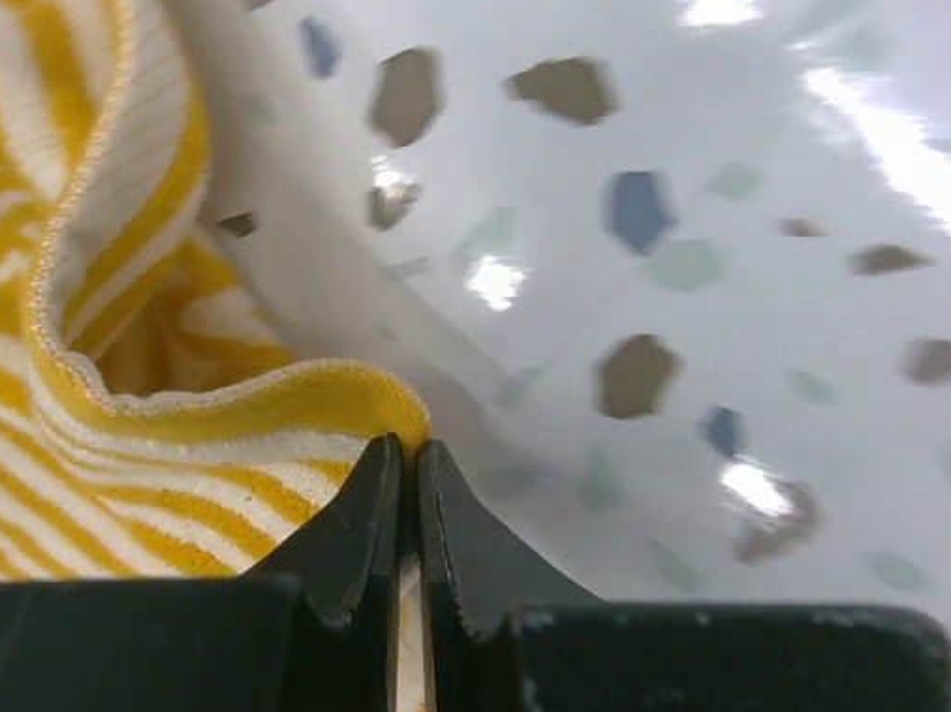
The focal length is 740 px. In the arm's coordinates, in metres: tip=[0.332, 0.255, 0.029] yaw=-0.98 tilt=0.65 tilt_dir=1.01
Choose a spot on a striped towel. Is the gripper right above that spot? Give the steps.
Striped towel: at (49, 393)
Spot straight below the gripper: (434, 427)
Error right in the picture ≈ -0.083 m
Error up in the picture ≈ 0.007 m
Picture right, in the arm's axes = (cos(yaw), sin(yaw)) = (cos(-0.98), sin(-0.98)) = (0.557, -0.830)
Picture up, in the arm's axes = (-sin(yaw), cos(yaw)) = (0.830, 0.557)
Move = error right × picture right + error up × picture up = -0.083 × (0.557, -0.830) + 0.007 × (0.830, 0.557) = (-0.040, 0.073) m
Goal = tip + move = (0.332, 0.255) + (-0.040, 0.073) = (0.292, 0.328) m
Length of the move = √((-0.040)² + 0.073²) = 0.083 m
Lined up (within 0.02 m)? 0.083 ≥ 0.02, so no
